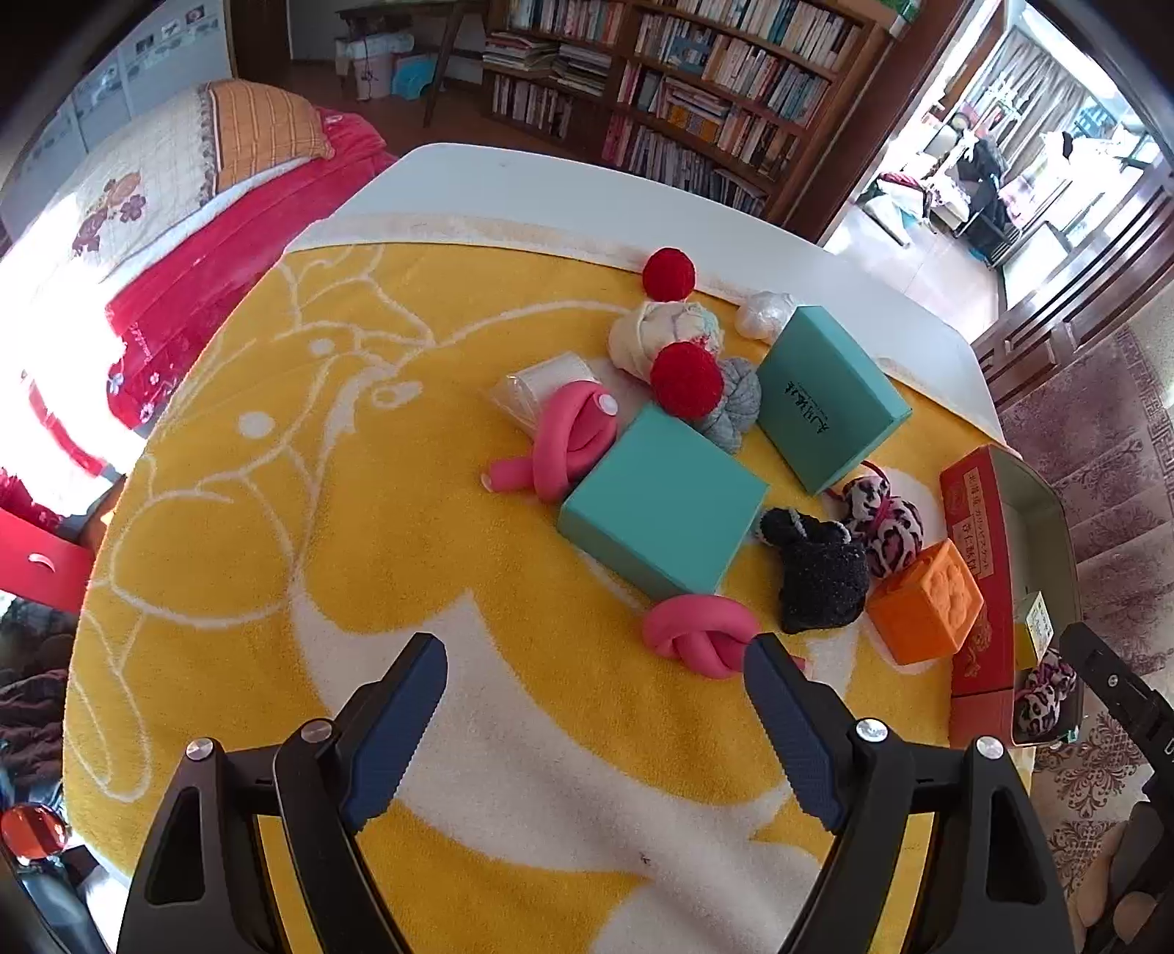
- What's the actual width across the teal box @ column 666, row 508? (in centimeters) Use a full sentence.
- The true width of the teal box @ column 666, row 508 is 7.8 cm.
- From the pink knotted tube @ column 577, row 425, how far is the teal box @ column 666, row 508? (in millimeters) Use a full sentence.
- The real-world distance between the pink knotted tube @ column 577, row 425 and the teal box @ column 666, row 508 is approximately 58 mm.
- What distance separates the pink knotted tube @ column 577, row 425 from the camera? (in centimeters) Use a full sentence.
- Measured from the camera, the pink knotted tube @ column 577, row 425 is 21.4 cm away.
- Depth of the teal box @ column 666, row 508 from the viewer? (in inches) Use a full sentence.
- The camera sees the teal box @ column 666, row 508 at a depth of 8.4 in.
